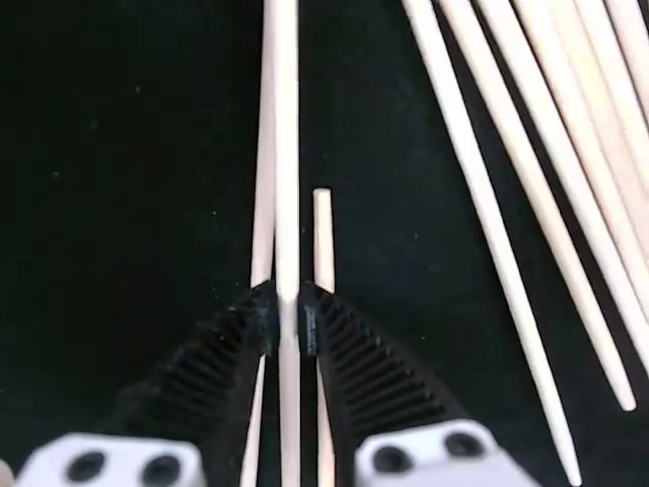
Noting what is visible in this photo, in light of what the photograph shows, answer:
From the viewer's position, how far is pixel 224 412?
8.9 cm

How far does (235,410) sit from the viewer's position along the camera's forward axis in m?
0.093

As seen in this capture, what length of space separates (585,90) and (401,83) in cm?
4.8

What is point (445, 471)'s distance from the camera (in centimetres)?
7.2

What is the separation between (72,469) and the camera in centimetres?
7.2

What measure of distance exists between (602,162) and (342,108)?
0.235 ft

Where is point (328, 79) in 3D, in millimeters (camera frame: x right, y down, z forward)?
(2, -39, 115)

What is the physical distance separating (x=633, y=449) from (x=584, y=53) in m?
0.136

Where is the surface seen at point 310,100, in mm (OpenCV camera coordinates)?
(-2, -34, 116)

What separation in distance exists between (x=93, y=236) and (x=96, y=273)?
1.1 cm

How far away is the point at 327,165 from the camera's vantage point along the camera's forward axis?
0.122 m

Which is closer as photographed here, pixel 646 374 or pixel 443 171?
pixel 443 171

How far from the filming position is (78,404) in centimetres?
14.3

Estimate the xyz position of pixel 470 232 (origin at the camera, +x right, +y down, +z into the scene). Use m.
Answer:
(0.043, -0.001, 0.131)

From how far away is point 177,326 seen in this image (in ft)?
0.444

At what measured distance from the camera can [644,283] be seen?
0.136 meters

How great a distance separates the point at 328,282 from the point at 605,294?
84 millimetres

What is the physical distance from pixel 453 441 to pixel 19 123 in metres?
0.121

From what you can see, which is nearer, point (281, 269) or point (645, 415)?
point (281, 269)

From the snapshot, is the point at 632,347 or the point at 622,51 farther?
the point at 632,347

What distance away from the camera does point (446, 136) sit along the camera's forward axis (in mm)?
121
